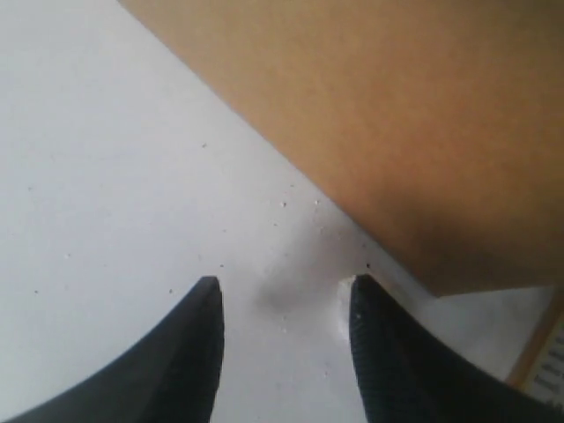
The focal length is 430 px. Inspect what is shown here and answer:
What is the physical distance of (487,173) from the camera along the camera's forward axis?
82mm

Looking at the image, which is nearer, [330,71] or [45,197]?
[330,71]

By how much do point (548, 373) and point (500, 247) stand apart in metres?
0.06

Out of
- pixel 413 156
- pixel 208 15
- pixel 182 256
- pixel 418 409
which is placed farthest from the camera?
pixel 182 256

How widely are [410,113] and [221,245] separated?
0.258 feet

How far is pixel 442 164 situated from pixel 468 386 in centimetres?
4.2

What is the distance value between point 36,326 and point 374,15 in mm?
124

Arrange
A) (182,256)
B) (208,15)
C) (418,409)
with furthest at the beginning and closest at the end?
(182,256), (208,15), (418,409)

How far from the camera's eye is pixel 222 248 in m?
0.14

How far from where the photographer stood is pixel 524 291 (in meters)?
0.15

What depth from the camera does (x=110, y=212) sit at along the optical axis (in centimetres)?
14.1

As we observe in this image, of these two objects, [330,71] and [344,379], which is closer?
[330,71]

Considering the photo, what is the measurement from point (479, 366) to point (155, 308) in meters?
0.10

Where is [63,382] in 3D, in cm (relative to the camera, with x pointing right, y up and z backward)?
(-6.2, -5.4, -12.4)

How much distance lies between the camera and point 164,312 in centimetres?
13.3

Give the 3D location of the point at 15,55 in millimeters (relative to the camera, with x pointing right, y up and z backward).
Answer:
(-94, 48, -155)

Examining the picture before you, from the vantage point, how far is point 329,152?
0.406 ft

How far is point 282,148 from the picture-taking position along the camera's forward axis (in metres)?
0.15

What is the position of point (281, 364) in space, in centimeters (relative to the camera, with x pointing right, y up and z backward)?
(0.0, -5.2, -13.2)

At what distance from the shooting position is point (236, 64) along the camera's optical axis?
0.13 metres

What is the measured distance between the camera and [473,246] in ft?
0.34

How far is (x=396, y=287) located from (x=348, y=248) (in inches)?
0.78

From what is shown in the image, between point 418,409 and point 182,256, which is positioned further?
point 182,256
